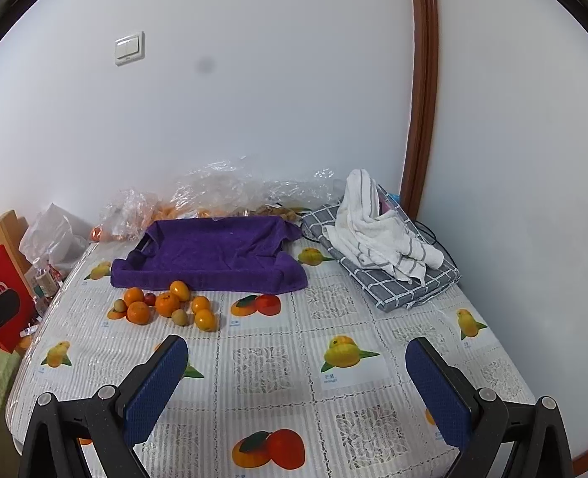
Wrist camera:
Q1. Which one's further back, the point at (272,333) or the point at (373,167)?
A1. the point at (373,167)

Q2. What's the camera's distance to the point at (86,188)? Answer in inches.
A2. approximately 23.9 inches

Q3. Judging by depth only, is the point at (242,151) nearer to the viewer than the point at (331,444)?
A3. no

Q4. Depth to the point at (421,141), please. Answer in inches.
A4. approximately 25.6 inches

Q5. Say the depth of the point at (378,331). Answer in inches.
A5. approximately 14.4 inches

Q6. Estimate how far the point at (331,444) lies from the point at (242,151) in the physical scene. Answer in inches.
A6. approximately 26.0 inches

